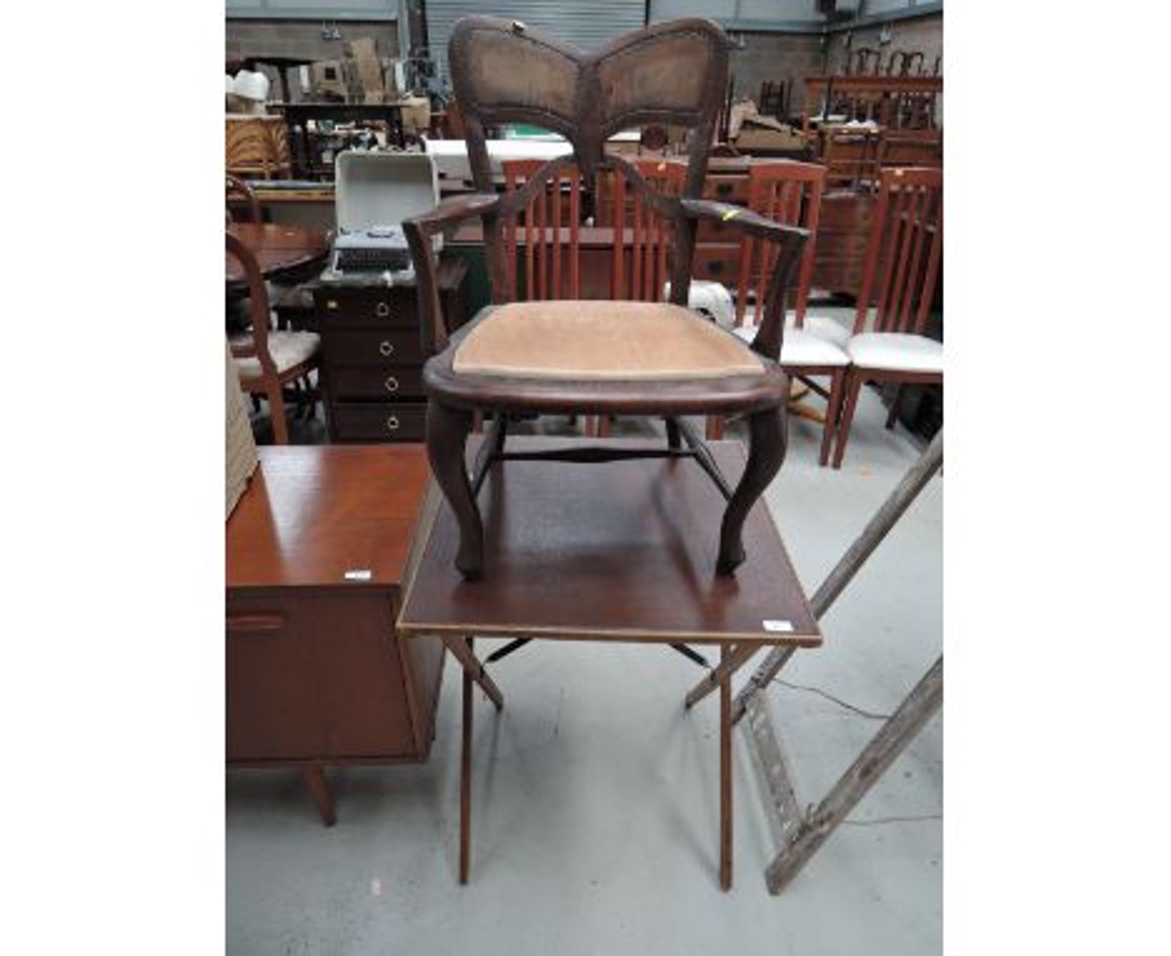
**Question:** Does the wooden side table @ [609, 579] measure wider than 1m across? Yes or no?
**Answer:** no

**Question:** Figure out the length of the tan leather seat pad. Answer in metres. Round it. Just the number.
**Answer:** 0.4

**Question:** Estimate how far from the lens the wooden side table @ [609, 579] is. Answer in metres. Round it. Just the number.
**Answer:** 1.2

**Question:** What is the maximum extent of the wooden armchair @ [594, 329]? Answer in metres. Round it. Just the number.
**Answer:** 0.8

**Question:** The wooden armchair @ [594, 329] width? Answer in metres. Round it. Just the number.
**Answer:** 0.6

